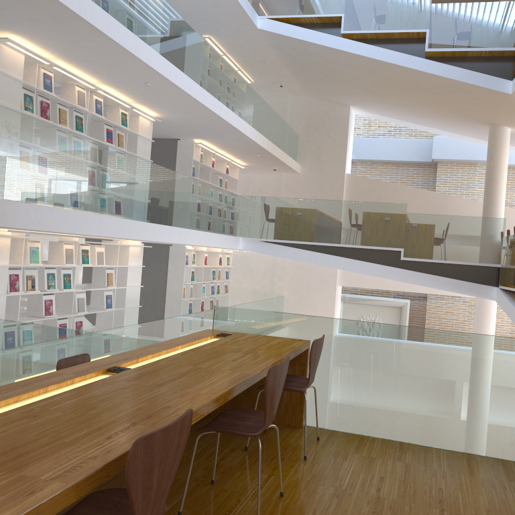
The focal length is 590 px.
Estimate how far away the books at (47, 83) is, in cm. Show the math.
Endpoints: (47, 73), (48, 91)
Physical size ≈ 21.6 cm
Size in the image = √((48 - 47)² + (91 - 73)²) = 18 px
Distance from the camera = focal length · physical size / size in the image = 590 · 21.6 / 18 = 708.0 cm
